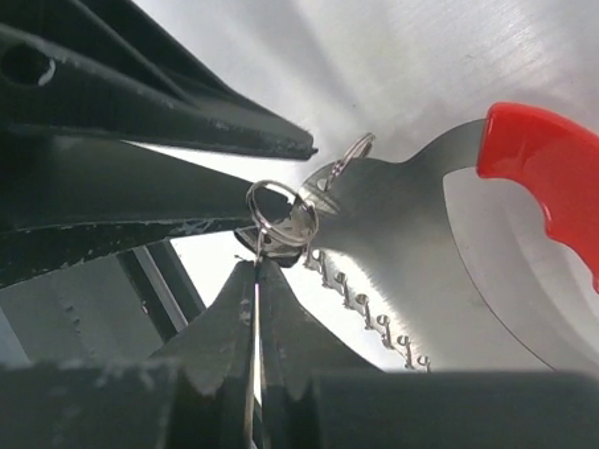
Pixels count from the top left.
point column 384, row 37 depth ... 0.172 m
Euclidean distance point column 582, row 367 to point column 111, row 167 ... 0.160 m
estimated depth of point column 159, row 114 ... 0.111 m
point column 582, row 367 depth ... 0.174 m
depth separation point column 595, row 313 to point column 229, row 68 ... 0.036 m
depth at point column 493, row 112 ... 0.134 m
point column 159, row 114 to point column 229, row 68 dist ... 0.099 m
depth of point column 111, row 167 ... 0.140 m
